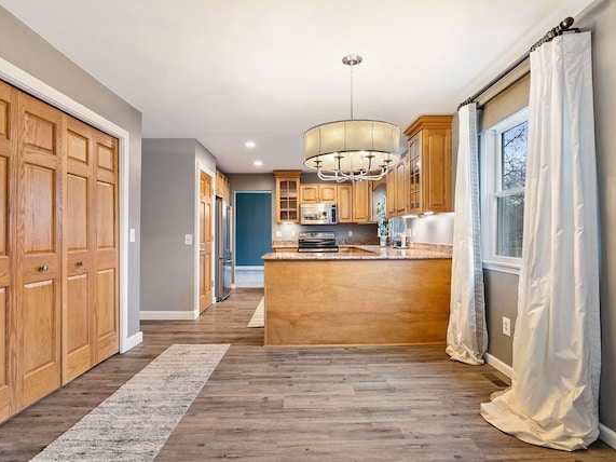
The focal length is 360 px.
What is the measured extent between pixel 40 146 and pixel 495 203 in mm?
3474

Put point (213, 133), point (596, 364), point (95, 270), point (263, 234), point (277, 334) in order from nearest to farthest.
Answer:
point (596, 364)
point (95, 270)
point (277, 334)
point (213, 133)
point (263, 234)

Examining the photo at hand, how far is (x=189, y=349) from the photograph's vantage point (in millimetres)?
3358

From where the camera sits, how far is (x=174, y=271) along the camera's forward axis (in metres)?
4.54

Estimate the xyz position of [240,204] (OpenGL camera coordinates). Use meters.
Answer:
(-1.97, 0.76, -10.29)

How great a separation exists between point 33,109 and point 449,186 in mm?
3502

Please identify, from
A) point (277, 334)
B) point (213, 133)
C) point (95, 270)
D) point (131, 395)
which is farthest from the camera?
point (213, 133)

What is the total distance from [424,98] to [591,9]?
1.39 meters

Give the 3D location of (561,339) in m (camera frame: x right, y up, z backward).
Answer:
(1.36, -0.58, -1.91)

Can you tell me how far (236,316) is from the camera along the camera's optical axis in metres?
4.69

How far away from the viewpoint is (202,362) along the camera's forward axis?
3018 mm

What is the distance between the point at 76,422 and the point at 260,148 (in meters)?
3.77

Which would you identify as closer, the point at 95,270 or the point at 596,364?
the point at 596,364

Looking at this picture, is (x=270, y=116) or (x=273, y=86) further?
(x=270, y=116)

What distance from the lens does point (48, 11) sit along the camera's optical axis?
1.98 meters

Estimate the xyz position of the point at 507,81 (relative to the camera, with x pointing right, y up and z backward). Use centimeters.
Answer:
(148, 111, -265)

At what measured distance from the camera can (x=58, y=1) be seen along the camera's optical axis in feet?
6.22

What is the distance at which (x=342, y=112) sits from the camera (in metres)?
3.57

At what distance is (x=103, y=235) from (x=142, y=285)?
1.70m

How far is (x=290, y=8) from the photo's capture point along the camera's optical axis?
1928 mm

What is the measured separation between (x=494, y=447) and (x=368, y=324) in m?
1.67

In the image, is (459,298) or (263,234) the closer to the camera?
(459,298)

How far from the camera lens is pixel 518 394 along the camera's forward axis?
6.83 feet
